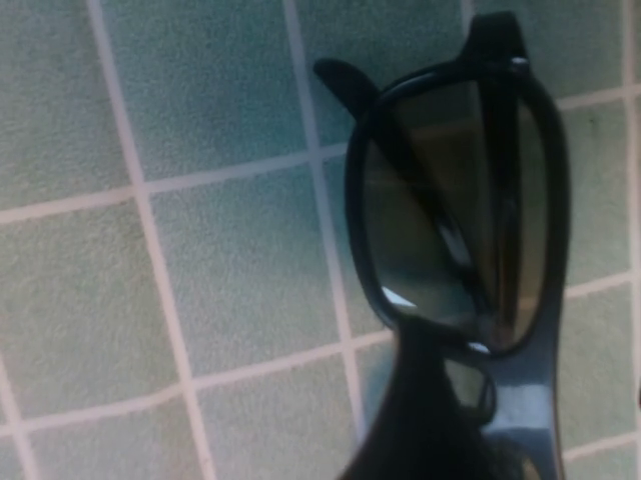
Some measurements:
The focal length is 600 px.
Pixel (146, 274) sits 137 millimetres from the camera.
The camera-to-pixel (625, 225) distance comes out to 159 millimetres.
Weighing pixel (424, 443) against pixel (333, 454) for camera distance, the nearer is pixel (424, 443).
